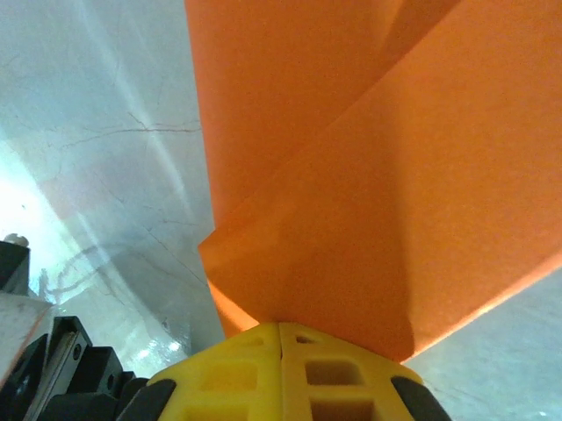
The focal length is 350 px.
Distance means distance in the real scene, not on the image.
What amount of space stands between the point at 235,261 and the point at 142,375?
17.2 cm

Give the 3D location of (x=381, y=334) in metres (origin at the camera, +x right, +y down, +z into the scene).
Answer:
(0.021, 0.025, 0.068)

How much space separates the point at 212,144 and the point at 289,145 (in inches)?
0.83

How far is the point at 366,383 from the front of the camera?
62 millimetres

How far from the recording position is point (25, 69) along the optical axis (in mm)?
121

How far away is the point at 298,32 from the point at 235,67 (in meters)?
0.015

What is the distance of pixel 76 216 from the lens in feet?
0.516

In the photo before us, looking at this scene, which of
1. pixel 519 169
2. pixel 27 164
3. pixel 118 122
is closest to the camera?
pixel 519 169

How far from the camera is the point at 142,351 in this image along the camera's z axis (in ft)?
0.621

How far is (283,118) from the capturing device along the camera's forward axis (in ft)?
0.204

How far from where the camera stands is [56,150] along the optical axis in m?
0.137

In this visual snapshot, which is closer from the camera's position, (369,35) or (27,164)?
(369,35)

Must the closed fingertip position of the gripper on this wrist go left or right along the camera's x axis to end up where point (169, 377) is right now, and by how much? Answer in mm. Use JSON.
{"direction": "left", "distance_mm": 22}

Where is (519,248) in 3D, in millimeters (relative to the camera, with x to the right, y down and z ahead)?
(33, 5, 46)

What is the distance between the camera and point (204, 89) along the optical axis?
70 mm

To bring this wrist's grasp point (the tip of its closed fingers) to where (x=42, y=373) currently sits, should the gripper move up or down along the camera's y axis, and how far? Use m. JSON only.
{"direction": "down", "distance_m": 0.020}

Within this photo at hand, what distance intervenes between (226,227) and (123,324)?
0.457 ft

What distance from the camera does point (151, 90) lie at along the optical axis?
8.2 cm

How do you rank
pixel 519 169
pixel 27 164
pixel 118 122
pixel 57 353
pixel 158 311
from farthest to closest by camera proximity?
1. pixel 27 164
2. pixel 158 311
3. pixel 57 353
4. pixel 118 122
5. pixel 519 169

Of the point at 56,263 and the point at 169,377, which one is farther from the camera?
the point at 56,263

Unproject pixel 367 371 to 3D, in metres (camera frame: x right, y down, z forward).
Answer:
(0.017, 0.031, 0.065)

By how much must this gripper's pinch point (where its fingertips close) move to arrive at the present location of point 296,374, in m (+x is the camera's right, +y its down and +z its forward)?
(0.002, -0.004, -0.028)

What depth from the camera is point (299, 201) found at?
2.63 inches

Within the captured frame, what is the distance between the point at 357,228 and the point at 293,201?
14 mm

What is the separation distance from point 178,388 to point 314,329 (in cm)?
3.4

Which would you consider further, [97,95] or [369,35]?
[97,95]

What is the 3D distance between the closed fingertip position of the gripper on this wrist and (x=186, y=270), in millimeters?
40
